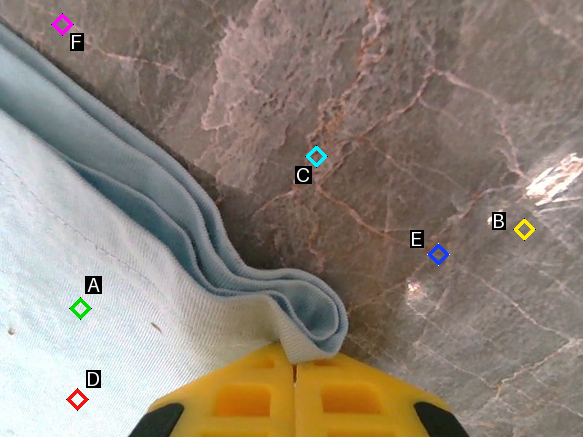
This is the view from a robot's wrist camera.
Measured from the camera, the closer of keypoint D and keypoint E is keypoint E.
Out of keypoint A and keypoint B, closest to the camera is keypoint B.
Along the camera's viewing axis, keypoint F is 7cm out.
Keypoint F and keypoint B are 10cm apart.
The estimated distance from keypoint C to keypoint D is 10cm.
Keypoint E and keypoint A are 9cm apart.
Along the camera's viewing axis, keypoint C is 7cm out.
